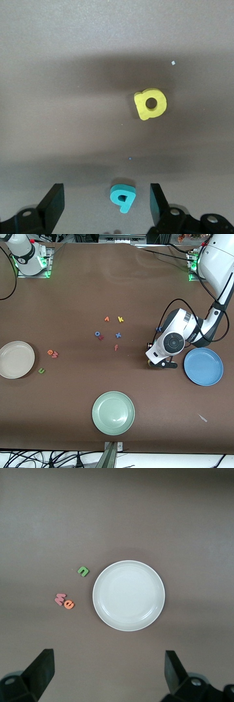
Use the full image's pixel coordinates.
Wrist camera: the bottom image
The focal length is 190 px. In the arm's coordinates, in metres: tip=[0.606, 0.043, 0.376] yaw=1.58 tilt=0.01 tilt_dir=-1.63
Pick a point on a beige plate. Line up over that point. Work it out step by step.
Beige plate: pixel (129, 595)
Where the gripper would land: (119, 591)
Offset right in the image ≈ 0.029 m
Offset up in the image ≈ -0.011 m
Image right, in the arm's axes = (cos(yaw), sin(yaw)) = (cos(1.58), sin(1.58)) = (-0.009, 1.000)
Image up, in the arm's axes = (-sin(yaw), cos(yaw)) = (-1.000, -0.009)
Move = offset right × image right + offset up × image up = 0.029 × (-0.009, 1.000) + (-0.011) × (-1.000, -0.009) = (0.011, 0.029) m
Goal = tip + move = (0.606, 0.043) + (0.011, 0.029) = (0.617, 0.072) m
Length of the move = √(0.011² + 0.029²) = 0.031 m
Lined up before the move (within 0.02 m)? 0.031 ≥ 0.02, so no
